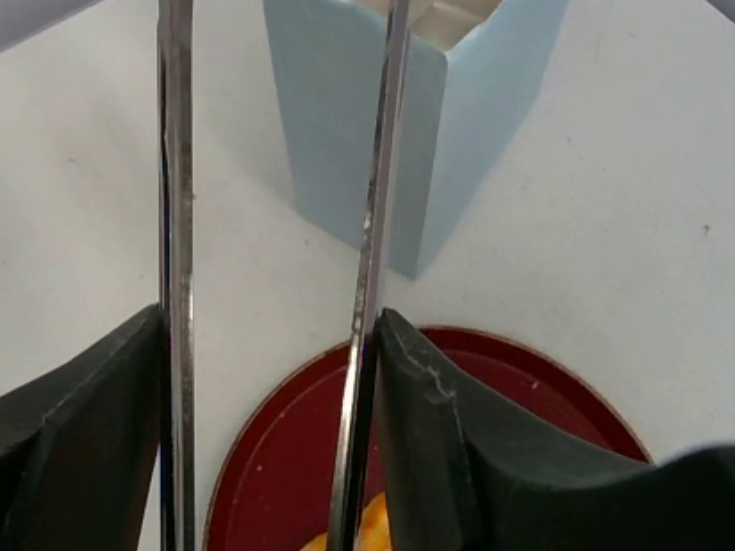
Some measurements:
### Along the approach direction, how far is the dark red plate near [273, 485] past the fingertips? Tell me briefly.
Around 9.5 centimeters to go.

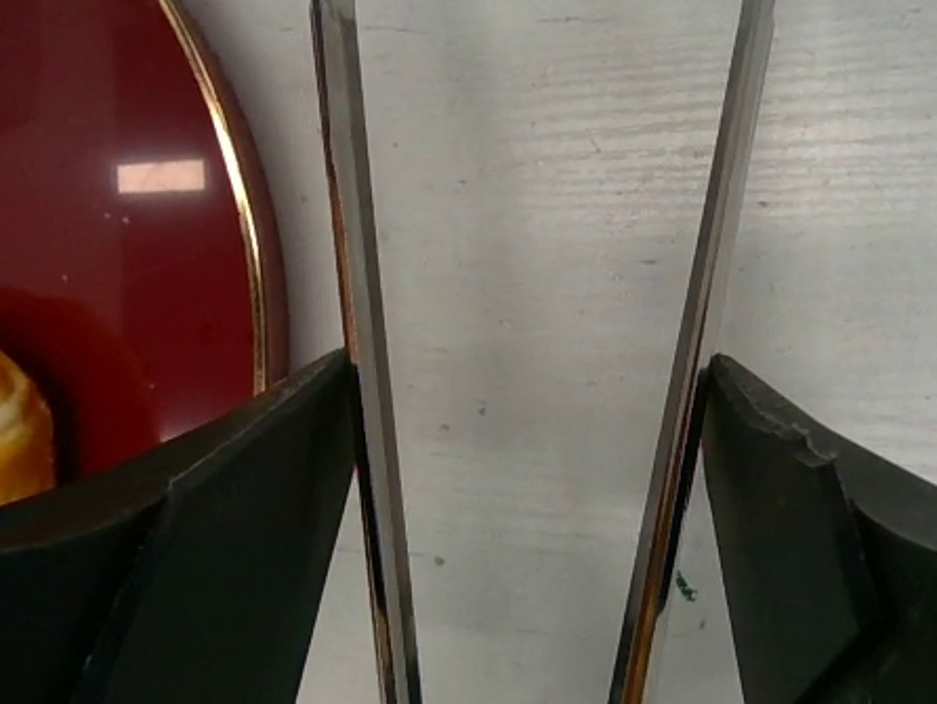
### Along the approach direction, how far is the dark red plate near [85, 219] past the fingertips? Tell me briefly.
Around 7.0 centimeters to go.

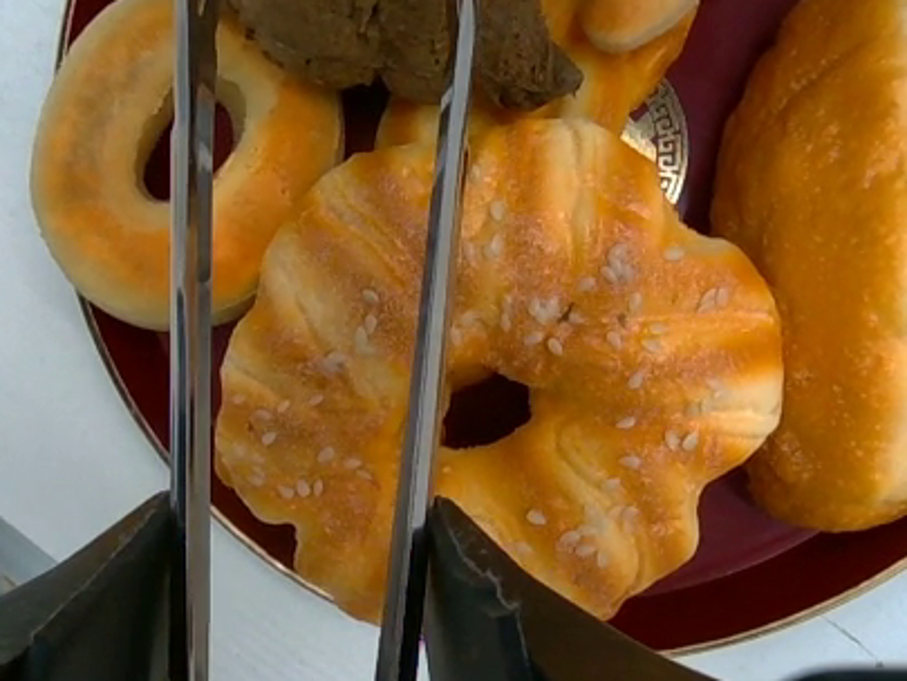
### Along the approach direction, how far is the dark red plate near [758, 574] past the fingertips? Tell me briefly.
Around 5.4 centimeters to go.

